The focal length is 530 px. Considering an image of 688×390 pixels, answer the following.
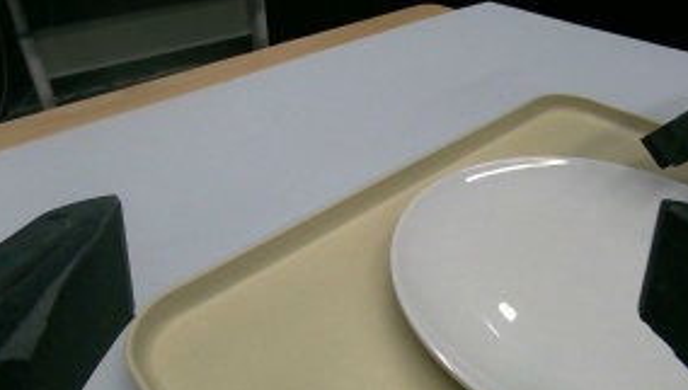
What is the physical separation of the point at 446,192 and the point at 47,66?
5.308 feet

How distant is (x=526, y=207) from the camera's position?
324 mm

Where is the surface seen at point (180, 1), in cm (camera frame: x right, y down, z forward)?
(-55.5, -65.9, 176.4)

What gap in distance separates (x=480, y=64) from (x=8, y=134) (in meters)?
0.44

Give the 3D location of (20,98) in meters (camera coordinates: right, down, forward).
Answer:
(-0.991, -0.297, 1.581)

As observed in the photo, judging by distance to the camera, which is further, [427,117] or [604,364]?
[427,117]

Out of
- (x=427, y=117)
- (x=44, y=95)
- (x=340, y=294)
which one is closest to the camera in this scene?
(x=340, y=294)

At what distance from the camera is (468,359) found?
0.765 feet

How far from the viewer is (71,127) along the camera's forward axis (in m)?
0.46

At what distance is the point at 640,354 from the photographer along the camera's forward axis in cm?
23.6

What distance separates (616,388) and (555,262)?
0.258ft

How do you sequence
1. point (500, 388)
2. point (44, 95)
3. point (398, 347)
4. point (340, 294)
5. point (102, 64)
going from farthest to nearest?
point (102, 64), point (44, 95), point (340, 294), point (398, 347), point (500, 388)

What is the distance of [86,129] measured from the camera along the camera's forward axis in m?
0.42

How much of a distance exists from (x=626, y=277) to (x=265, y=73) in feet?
1.18

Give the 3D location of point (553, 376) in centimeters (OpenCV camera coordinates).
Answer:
(9.0, 7.8, 22.7)

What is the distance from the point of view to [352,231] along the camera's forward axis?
30.9cm

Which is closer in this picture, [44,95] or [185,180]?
[185,180]

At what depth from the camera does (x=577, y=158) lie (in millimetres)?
348

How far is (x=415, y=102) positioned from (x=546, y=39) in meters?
0.22

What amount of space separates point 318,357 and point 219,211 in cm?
12.8

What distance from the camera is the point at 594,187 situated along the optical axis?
33.5 centimetres

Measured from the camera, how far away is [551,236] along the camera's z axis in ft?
1.00

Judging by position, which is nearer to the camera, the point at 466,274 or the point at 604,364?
the point at 604,364
